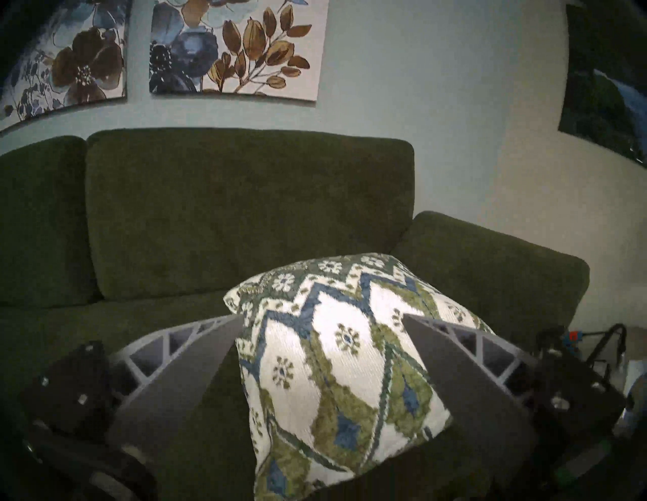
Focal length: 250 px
Q: Compare the point at x=431, y=152 with the point at x=511, y=357: which one is closer to the camera?
A: The point at x=511, y=357
Q: In this picture, how far from the camera is the point at x=217, y=403? I need it in millimeters.
A: 396 mm
Q: Work out how far the point at x=321, y=67 is from the camera's viewpoint. I need it in millimeters.
A: 878 mm
Q: which is nearer, the point at x=238, y=195 or the point at x=406, y=136
A: The point at x=238, y=195
Q: Depth of the point at x=82, y=204 from the viewer? I need it in millimeters.
A: 527 mm
Q: How much distance lies between the point at x=217, y=403 and the point at x=511, y=357, point to point? I need it in millimeters.
A: 471 mm
